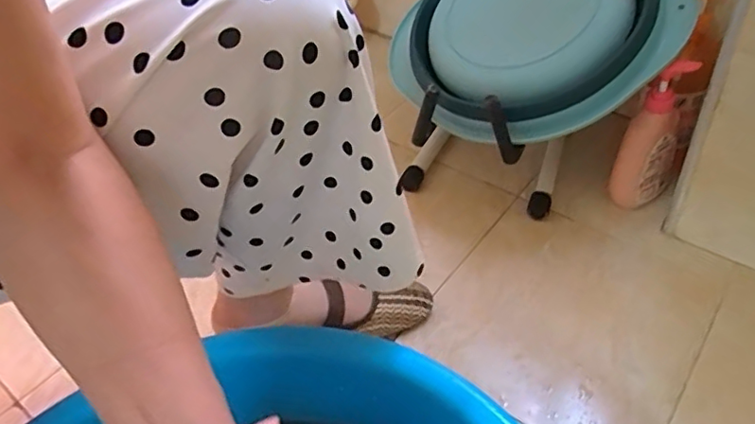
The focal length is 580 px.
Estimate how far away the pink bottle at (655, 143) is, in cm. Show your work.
Edge pixels: (686, 59), (626, 208)
Actual size ≈ 21.9 cm
Apparent size = √((686 − 626)² + (208 − 59)²) = 161 px
Distance from the camera = focal length × actual size ÷ apparent size = 580 × 21.9 ÷ 161 = 78.9 cm
